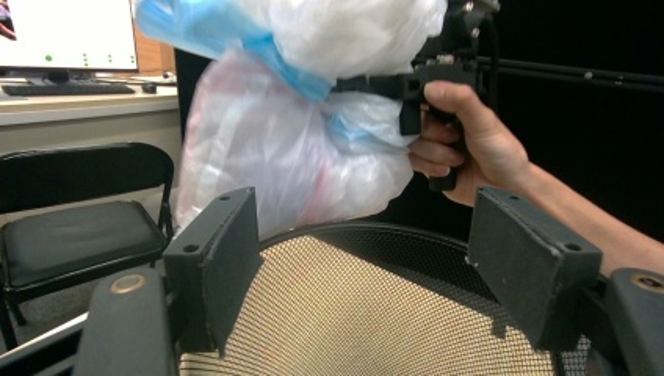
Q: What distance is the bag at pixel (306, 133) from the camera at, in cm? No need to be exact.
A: ~25 centimeters
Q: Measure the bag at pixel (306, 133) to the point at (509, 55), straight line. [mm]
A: ~1090 millimeters
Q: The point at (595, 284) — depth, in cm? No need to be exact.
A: ~7 centimeters
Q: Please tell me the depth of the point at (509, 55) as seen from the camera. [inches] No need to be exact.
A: ~43 inches
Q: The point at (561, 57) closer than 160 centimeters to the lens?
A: yes
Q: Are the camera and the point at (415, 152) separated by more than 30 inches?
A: no
